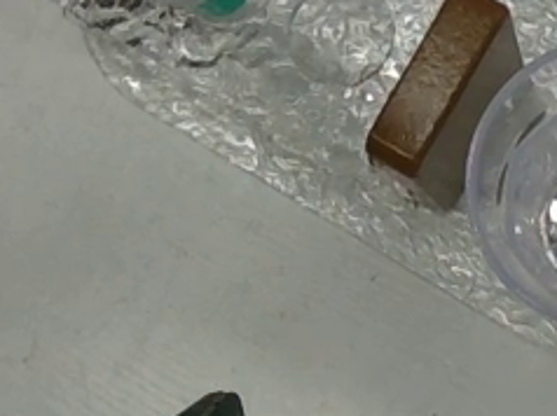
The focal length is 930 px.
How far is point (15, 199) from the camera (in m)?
0.390
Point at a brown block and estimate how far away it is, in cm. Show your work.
Position in the image: (466, 52)
Edges: (408, 177), (496, 1)
Apparent span = √((496 - 408)² + (177 - 1)²) = 197 px
Real span ≈ 5.8 cm
Depth = focal length × real span / apparent span = 930 × 5.8 / 197 = 27.4 cm
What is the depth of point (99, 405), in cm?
37.7
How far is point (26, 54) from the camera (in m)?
0.394
